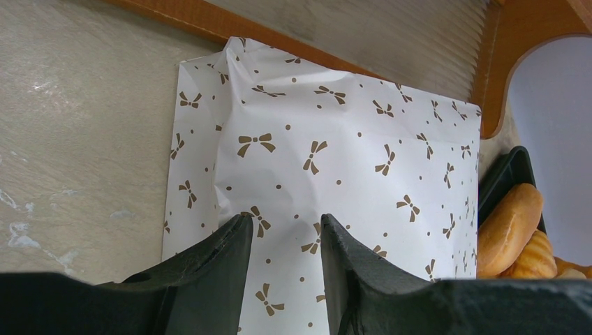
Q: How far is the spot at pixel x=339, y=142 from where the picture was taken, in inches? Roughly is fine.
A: Approximately 6 inches.
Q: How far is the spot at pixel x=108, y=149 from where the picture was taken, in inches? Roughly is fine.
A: Approximately 7 inches.
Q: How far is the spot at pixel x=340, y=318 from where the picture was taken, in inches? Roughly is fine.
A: Approximately 3 inches.
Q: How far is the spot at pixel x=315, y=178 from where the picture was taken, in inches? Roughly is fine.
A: Approximately 6 inches.
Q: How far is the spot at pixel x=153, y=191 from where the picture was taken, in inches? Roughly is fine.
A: Approximately 8 inches.
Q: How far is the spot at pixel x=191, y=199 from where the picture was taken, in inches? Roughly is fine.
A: Approximately 7 inches.
